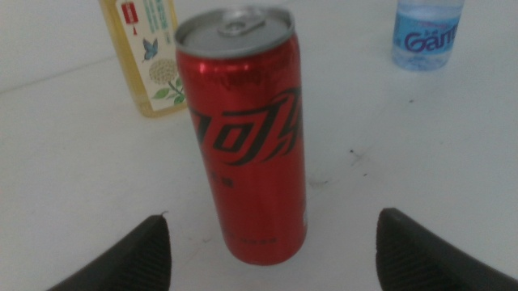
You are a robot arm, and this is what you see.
Prompt: How far must the jaws travel forward to reach the level of the red soda can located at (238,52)?
Response: 5.0 centimeters.

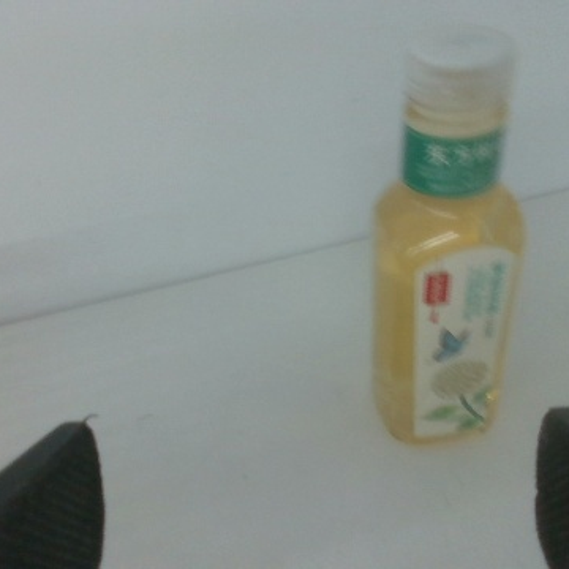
Prompt: How far must the jaws travel forward to reach the level of the bottle?
Response: 18.7 centimeters.

